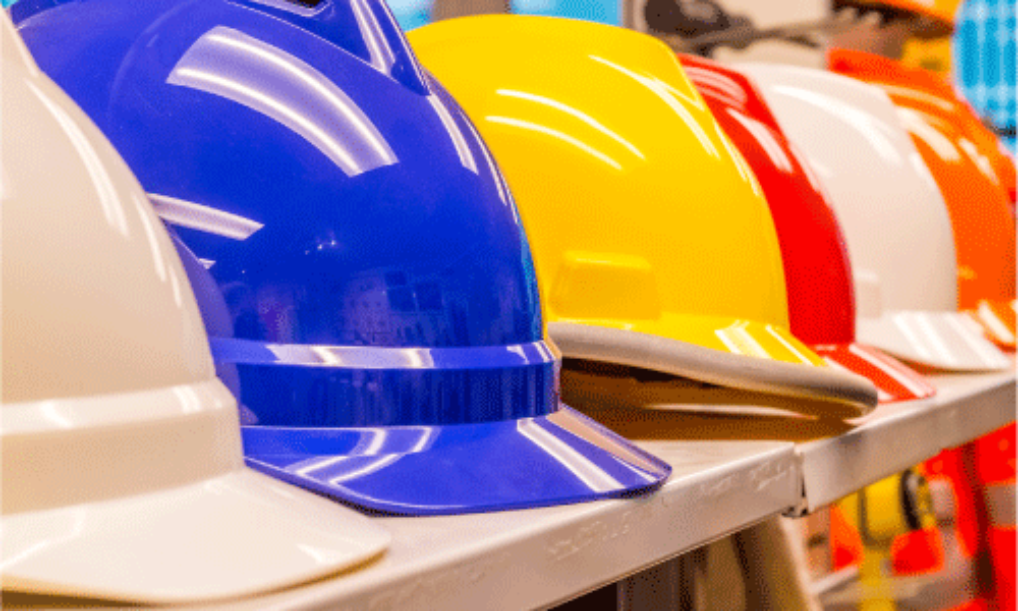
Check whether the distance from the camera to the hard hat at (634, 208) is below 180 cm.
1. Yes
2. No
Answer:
1. Yes
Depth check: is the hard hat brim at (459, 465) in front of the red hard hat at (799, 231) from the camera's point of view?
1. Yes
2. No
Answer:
1. Yes
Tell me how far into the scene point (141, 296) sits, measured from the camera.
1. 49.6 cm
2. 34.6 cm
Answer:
1. 49.6 cm
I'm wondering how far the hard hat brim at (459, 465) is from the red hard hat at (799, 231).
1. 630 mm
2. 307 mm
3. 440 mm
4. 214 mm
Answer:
2. 307 mm
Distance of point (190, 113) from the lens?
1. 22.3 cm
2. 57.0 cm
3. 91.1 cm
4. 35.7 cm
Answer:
2. 57.0 cm
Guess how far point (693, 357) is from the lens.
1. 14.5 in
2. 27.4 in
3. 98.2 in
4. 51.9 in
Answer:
2. 27.4 in
